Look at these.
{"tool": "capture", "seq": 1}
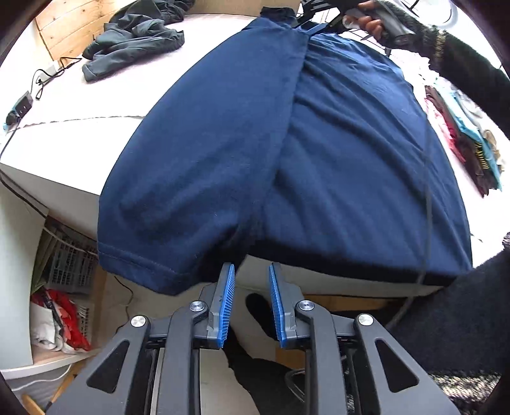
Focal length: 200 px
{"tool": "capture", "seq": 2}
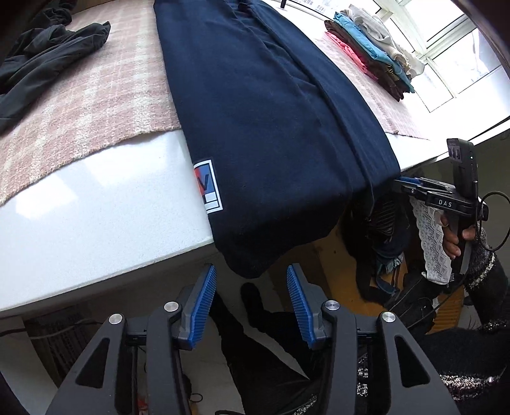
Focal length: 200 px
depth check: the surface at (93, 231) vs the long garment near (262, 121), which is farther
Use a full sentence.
Of the surface at (93, 231) and the long garment near (262, 121), the more remote from the camera is the long garment near (262, 121).
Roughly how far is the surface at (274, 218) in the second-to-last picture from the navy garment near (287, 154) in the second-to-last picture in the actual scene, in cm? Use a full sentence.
The segment joining the surface at (274, 218) in the second-to-last picture and the navy garment near (287, 154) in the second-to-last picture has a length of 5.3 cm.
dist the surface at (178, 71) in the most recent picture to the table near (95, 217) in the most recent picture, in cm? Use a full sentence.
The actual distance between the surface at (178, 71) in the most recent picture and the table near (95, 217) in the most recent picture is close to 14.3 cm.
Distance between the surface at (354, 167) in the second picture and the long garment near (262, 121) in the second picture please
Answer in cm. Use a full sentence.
The surface at (354, 167) in the second picture and the long garment near (262, 121) in the second picture sit about 10.4 cm from each other.
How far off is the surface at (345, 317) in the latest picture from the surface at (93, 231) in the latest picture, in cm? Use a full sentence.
A string stretched from the surface at (93, 231) in the latest picture to the surface at (345, 317) in the latest picture would measure 14.7 cm.
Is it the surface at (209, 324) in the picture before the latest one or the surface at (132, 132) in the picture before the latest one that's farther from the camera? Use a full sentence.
Comparing the surface at (132, 132) in the picture before the latest one and the surface at (209, 324) in the picture before the latest one, the more distant object is the surface at (132, 132) in the picture before the latest one.
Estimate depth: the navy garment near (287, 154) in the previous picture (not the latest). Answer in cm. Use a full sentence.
Relative to the camera, the navy garment near (287, 154) in the previous picture (not the latest) sits at a depth of 14.3 cm.
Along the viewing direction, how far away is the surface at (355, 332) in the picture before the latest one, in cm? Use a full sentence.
The range from the camera to the surface at (355, 332) in the picture before the latest one is 5.9 cm.
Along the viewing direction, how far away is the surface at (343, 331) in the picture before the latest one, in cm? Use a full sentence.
The surface at (343, 331) in the picture before the latest one is at a depth of 6.1 cm.
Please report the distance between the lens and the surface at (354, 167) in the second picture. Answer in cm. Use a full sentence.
The distance from the camera to the surface at (354, 167) in the second picture comes out to 17.5 cm.
